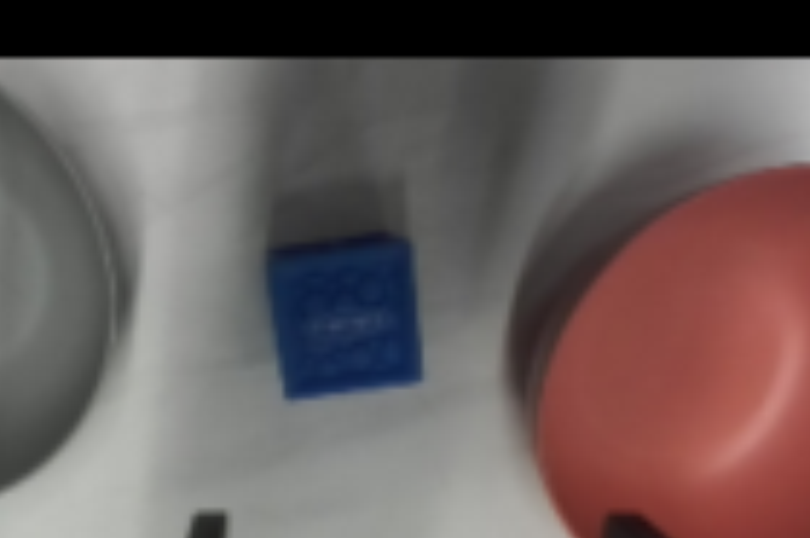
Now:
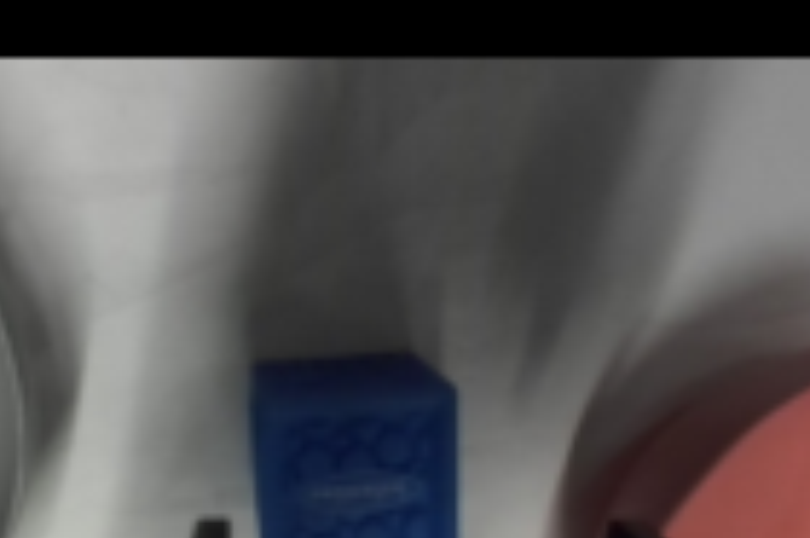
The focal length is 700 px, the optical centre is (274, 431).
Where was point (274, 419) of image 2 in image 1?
[283, 273]
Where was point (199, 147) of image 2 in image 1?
[217, 86]
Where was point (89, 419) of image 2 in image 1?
[148, 300]
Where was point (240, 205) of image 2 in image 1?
[249, 127]
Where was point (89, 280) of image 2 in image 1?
[142, 193]
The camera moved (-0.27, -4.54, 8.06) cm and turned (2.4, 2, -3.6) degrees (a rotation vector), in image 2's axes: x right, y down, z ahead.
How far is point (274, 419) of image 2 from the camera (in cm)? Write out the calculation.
Match in image 1: (283, 273)
Lens distortion: small
Without the rotation = (283, 273) rotated by (-2.4, -2, 3.6) degrees = (268, 304)
Shift in y = 304 - 419 = -115 px
Pixels from centre = 304 - 431 = -127 px
Depth = (focal length · move down - pixels from centre · move ahead) / shift = (700 · (-4.54) - (-127) · 8.06) / (-115) = (-3178 - (-1023.62)) / (-115) = -2154.38 / (-115) = 18.7 cm
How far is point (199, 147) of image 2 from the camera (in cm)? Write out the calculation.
Match in image 1: (217, 86)
Lens distortion: small
Without the rotation = (217, 86) rotated by (-2.4, -2, 3.6) degrees = (214, 117)
Shift in y = 117 - 147 = -30 px
Pixels from centre = 117 - 431 = -314 px
Depth = (focal length · move down - pixels from centre · move ahead) / shift = (700 · (-4.54) - (-314) · 8.06) / (-30) = (-3178 - (-2530.84)) / (-30) = -647.16 / (-30) = 21.6 cm
